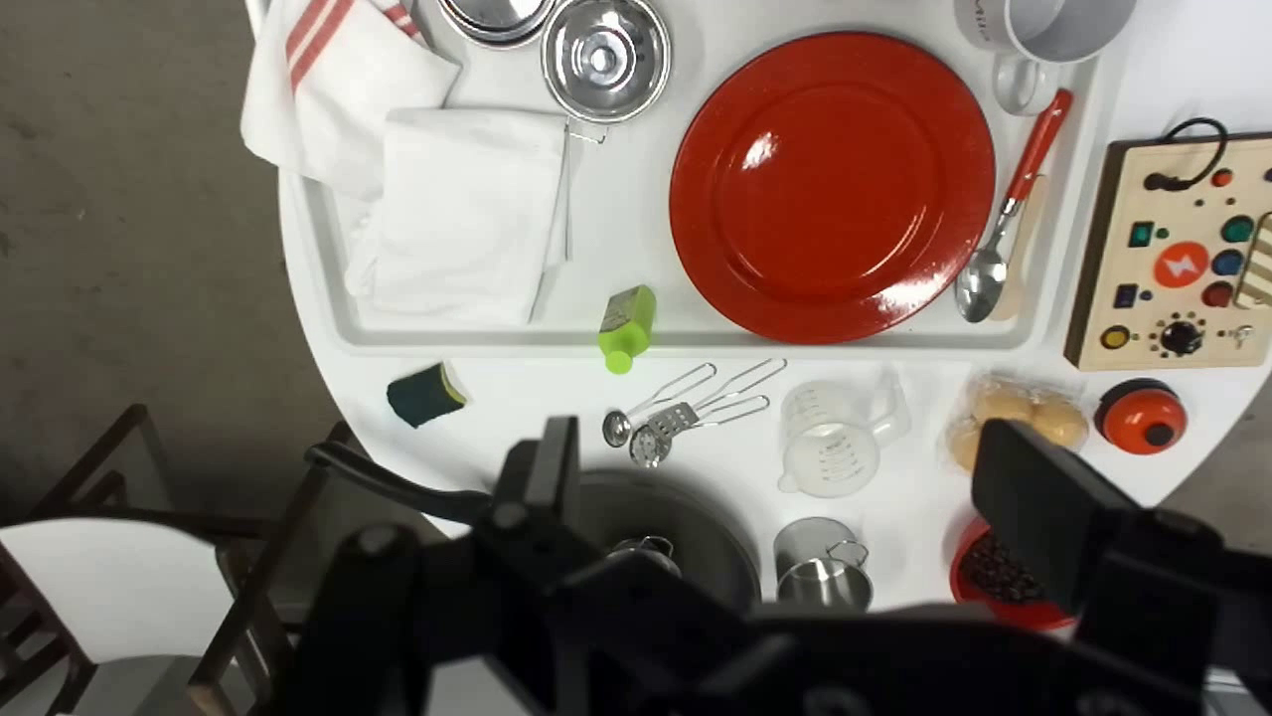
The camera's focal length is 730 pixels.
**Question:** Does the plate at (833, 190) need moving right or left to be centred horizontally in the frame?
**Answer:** left

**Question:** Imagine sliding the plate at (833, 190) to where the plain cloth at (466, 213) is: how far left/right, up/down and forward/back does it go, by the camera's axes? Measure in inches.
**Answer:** left: 11.9 in, down: 0.7 in, forward: 0.4 in

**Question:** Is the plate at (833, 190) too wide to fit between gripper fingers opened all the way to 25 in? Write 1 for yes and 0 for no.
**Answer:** 0

